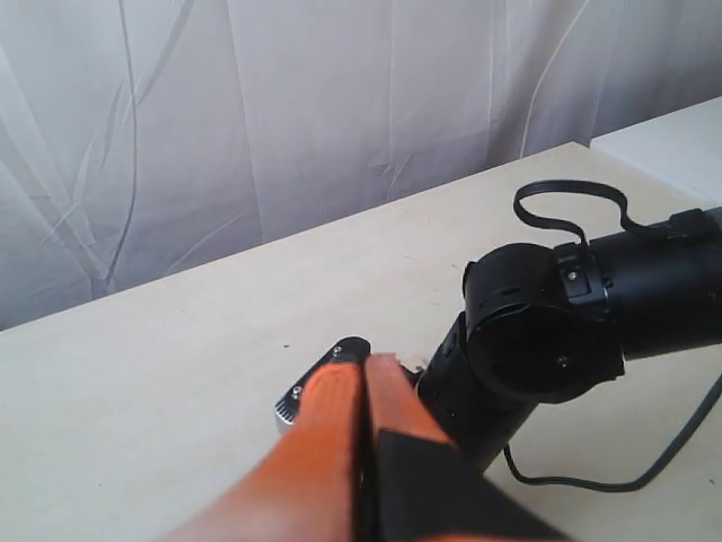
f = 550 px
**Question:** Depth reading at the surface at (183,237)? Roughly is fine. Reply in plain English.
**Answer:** I'd estimate 88 centimeters.

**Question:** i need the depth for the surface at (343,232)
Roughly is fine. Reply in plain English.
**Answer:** I'd say 83 centimeters.

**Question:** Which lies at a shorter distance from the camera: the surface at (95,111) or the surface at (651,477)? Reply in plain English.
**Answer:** The surface at (651,477) sits closer.

